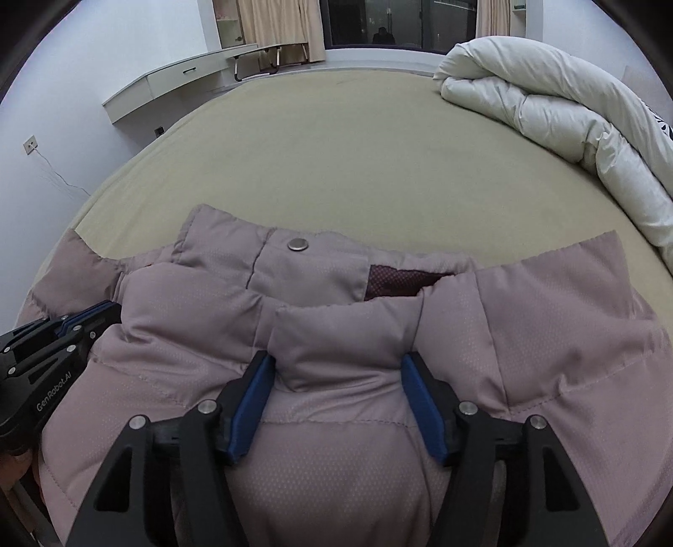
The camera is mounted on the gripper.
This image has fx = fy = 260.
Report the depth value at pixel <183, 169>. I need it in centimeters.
The camera is 32.3cm from pixel <183, 169>.
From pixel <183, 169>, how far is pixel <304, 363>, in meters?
Looks like 0.381m.
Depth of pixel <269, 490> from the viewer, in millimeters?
78mm.
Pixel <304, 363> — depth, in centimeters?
11.7cm or so.
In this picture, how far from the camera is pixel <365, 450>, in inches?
Around 3.7in.
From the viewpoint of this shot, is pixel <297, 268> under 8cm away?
no
